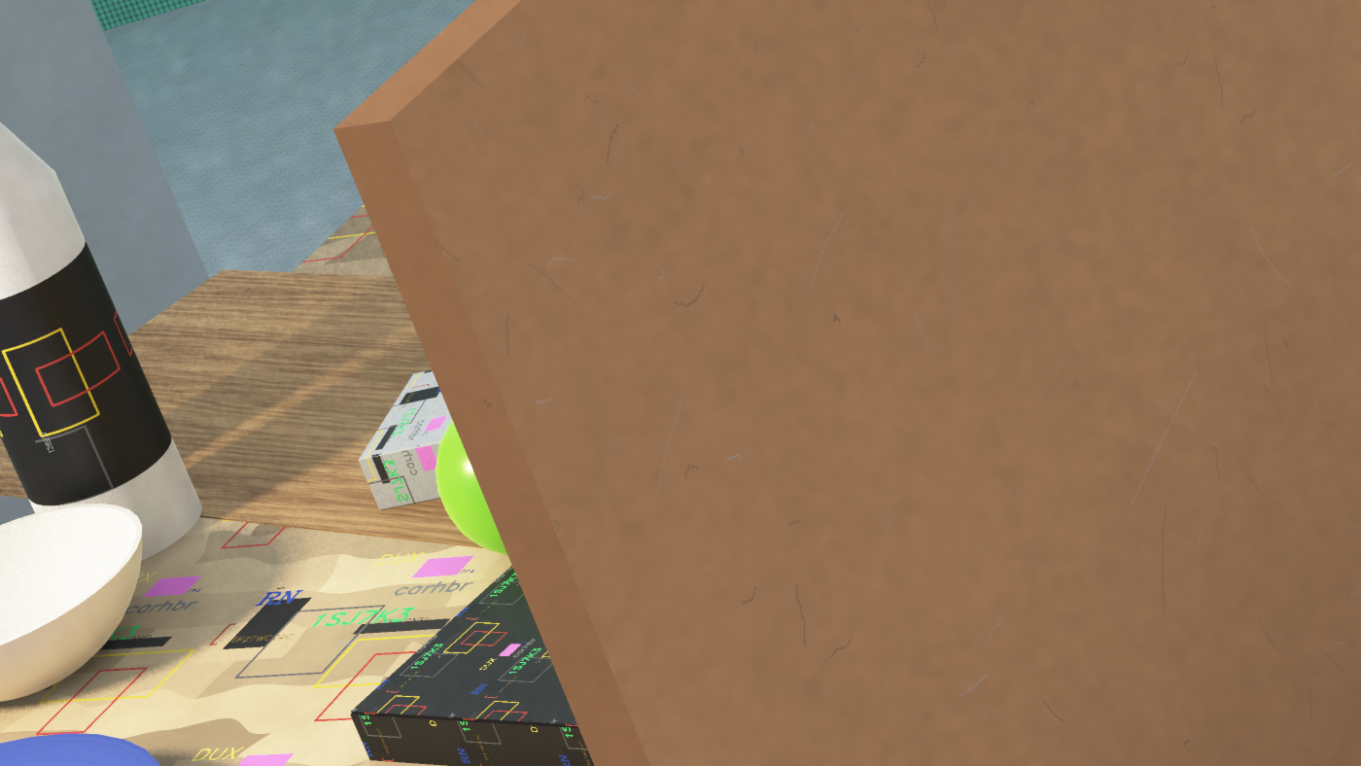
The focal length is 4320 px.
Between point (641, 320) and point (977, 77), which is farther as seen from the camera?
point (977, 77)

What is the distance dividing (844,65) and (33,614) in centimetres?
77.9

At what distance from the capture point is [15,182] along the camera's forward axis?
2.038m

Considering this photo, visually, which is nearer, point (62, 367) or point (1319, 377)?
point (1319, 377)

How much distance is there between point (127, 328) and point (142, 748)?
2.875 ft

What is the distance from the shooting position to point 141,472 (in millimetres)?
2091

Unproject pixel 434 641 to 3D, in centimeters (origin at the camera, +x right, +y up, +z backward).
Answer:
(-10.5, -11.0, -184.6)

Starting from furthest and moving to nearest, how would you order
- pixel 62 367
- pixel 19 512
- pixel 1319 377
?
pixel 19 512 > pixel 62 367 > pixel 1319 377

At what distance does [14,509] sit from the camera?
2596mm

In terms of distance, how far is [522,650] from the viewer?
180.7 centimetres

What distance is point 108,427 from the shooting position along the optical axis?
2.078 m

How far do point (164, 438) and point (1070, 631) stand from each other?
71.2 cm

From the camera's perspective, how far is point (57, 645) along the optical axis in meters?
1.968

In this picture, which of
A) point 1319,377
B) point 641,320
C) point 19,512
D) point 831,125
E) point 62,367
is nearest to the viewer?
point 641,320

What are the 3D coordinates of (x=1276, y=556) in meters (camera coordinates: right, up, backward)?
(0.229, -0.067, -1.656)

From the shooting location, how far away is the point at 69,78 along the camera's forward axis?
2670mm

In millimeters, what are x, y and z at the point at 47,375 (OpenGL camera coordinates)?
(-302, 3, -2060)

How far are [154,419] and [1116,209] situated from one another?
68.0 centimetres

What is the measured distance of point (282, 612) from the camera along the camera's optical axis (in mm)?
1989

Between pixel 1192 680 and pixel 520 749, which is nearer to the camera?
pixel 1192 680

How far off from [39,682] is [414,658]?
0.774ft

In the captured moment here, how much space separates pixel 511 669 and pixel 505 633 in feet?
0.119

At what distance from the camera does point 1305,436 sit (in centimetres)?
168.5
